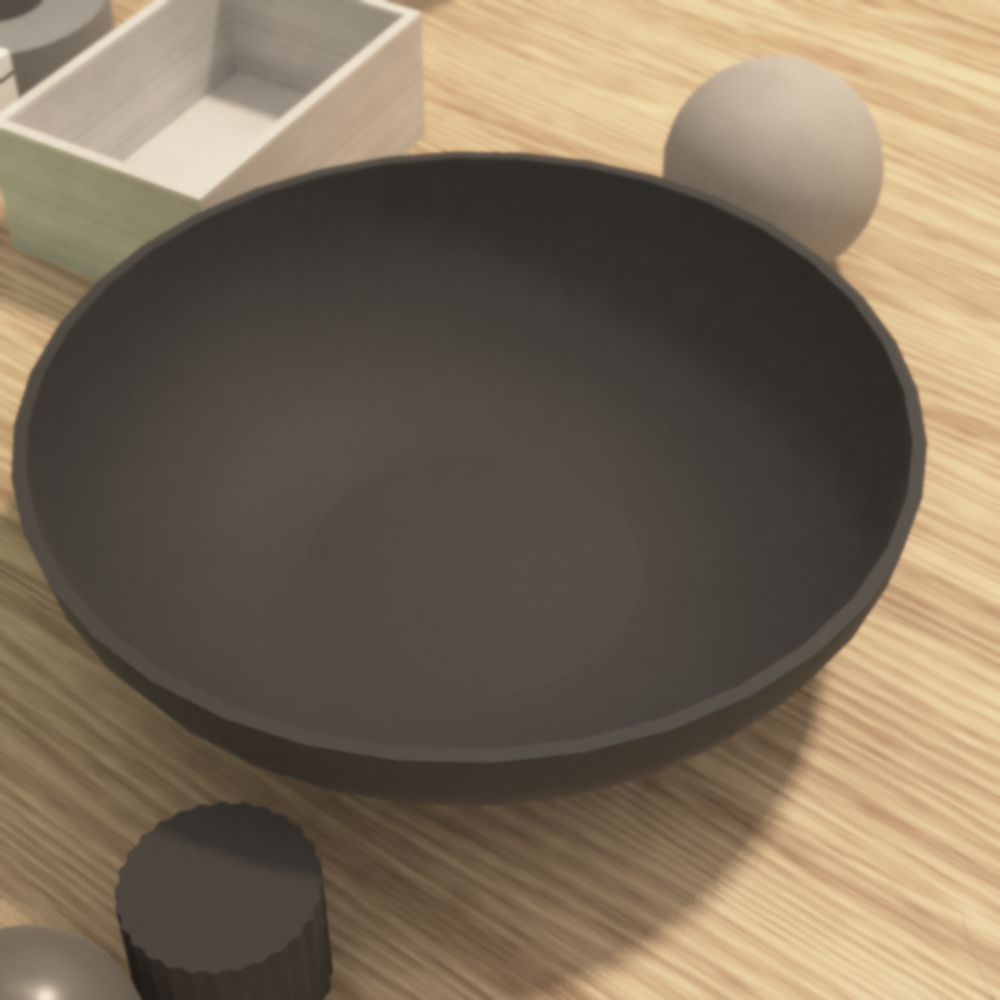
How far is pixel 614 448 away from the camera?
475mm

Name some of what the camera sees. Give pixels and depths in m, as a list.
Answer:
- cap [225,908]: 0.354 m
- tray [201,116]: 0.583 m

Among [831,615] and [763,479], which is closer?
[831,615]

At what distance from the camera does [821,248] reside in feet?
1.654

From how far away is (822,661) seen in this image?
37.5 centimetres

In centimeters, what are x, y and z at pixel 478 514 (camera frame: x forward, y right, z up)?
(46.1, -0.5, -0.3)

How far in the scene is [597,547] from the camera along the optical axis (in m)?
0.453

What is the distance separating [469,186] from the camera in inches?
19.12

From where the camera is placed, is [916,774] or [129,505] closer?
[916,774]

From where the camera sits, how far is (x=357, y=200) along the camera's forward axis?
483 millimetres

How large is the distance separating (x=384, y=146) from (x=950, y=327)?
0.164 m

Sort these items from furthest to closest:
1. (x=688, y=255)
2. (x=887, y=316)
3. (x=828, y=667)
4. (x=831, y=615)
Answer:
(x=887, y=316)
(x=688, y=255)
(x=828, y=667)
(x=831, y=615)

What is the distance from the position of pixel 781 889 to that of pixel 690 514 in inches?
3.93

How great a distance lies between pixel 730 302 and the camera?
0.472 meters

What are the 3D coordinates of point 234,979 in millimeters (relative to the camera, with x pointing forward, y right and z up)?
(347, -46, -83)

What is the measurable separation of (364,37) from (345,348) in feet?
0.402

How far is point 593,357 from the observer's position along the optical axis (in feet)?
1.594

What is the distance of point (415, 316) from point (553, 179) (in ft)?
0.155
